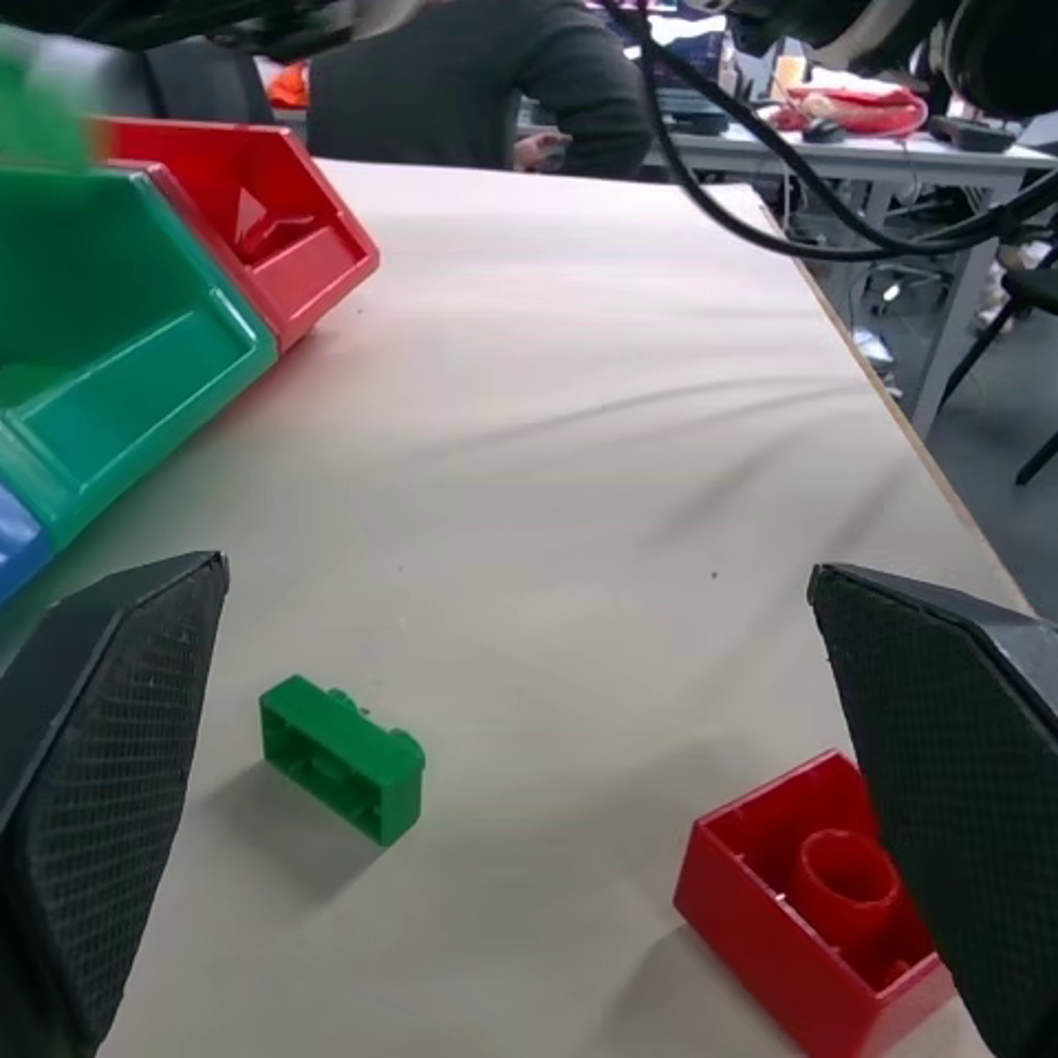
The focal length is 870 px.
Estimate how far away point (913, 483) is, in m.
0.274
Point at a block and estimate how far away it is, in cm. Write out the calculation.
Position in the image: (355, 765)
Endpoints: (266, 695), (420, 809)
Size in pixels = √((420 − 266)² + (809 − 695)²) = 192 px
Actual size ≈ 3.4 cm
Depth = focal length × actual size ÷ size in pixels = 870 × 3.4 ÷ 192 = 15.4 cm
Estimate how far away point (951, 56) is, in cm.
24.5
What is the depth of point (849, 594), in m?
0.096
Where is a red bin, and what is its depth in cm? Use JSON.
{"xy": [247, 188], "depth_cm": 37.0}
